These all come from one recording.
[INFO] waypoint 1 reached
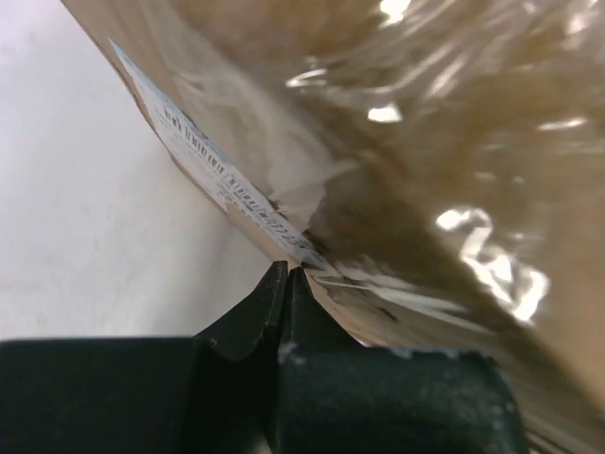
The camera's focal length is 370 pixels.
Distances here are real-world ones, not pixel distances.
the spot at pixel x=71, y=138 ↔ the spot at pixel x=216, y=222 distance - 101 mm
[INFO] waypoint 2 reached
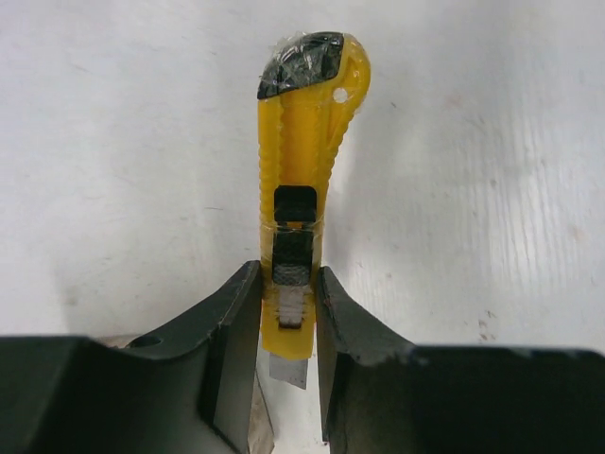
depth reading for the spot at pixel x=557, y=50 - 192 mm
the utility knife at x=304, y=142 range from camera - 112 mm
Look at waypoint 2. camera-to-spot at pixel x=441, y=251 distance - 225 mm
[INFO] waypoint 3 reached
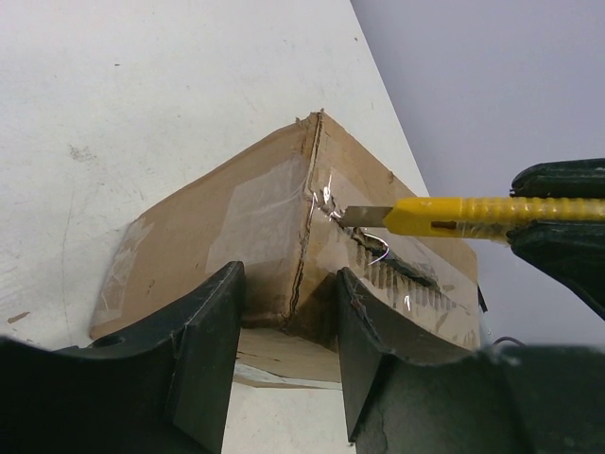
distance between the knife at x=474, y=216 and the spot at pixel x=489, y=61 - 710 mm
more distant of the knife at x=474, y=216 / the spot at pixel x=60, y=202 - the spot at pixel x=60, y=202
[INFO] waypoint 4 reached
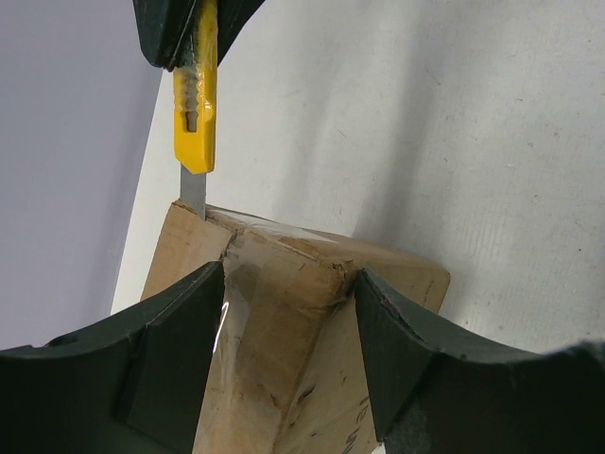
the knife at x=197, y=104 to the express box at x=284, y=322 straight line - 97 mm
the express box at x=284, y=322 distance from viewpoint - 140 mm
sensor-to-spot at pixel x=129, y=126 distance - 565 mm
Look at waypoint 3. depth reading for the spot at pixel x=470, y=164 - 771 mm
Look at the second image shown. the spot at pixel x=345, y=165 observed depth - 231 mm
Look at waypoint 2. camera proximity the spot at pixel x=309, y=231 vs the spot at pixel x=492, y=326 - the spot at pixel x=309, y=231
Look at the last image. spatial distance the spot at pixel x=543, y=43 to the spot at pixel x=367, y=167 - 170 mm
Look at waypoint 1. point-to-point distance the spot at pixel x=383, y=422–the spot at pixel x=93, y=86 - 274 mm
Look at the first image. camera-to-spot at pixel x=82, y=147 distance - 226 mm
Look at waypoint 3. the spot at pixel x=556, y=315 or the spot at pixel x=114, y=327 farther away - the spot at pixel x=556, y=315
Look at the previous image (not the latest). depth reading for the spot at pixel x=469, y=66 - 709 mm
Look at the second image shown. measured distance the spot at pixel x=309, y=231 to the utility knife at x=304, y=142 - 30 mm
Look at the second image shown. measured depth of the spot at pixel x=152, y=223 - 276 mm
